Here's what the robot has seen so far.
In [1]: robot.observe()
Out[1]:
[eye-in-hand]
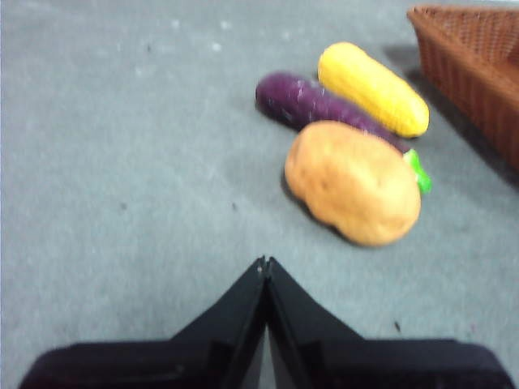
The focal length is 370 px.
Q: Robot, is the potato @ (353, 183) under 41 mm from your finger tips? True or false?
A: False
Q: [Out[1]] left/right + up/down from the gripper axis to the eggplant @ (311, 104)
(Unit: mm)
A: Right: 38 mm; up: 36 mm
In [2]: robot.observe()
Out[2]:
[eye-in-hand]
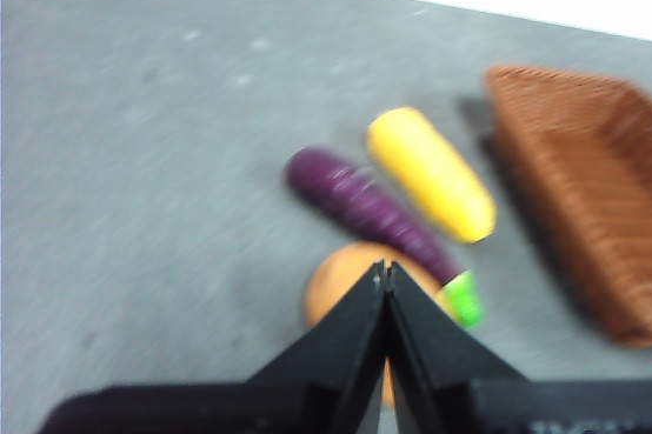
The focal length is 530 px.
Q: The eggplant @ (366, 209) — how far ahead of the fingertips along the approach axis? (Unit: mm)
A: 204 mm
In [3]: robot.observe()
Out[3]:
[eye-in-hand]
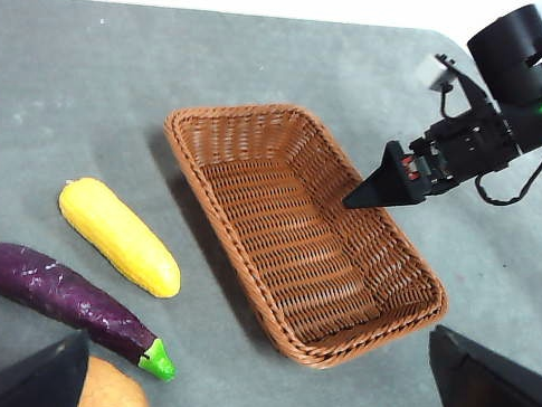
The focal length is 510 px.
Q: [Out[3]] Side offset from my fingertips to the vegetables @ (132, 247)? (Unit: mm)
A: Left: 108 mm
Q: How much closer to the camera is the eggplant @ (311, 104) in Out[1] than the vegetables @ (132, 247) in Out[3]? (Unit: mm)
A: 125 mm
